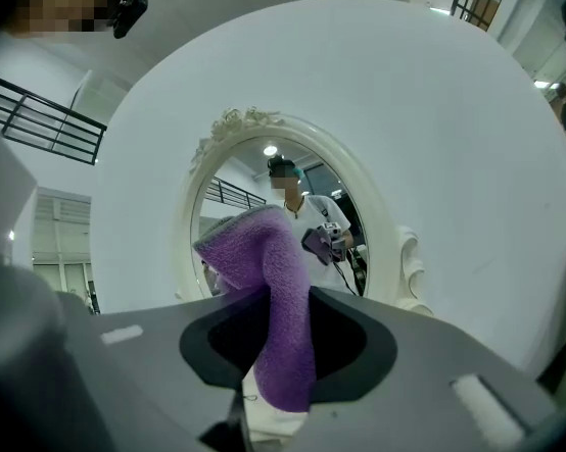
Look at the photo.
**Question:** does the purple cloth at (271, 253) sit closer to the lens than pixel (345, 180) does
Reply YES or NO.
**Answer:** YES

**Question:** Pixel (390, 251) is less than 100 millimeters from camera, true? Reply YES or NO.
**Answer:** NO

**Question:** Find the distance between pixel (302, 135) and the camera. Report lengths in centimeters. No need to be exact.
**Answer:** Approx. 30 centimeters

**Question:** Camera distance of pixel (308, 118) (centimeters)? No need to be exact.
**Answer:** Approx. 30 centimeters

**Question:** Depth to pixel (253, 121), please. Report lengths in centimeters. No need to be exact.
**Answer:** Approx. 33 centimeters

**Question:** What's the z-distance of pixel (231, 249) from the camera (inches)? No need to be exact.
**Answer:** Approx. 4 inches

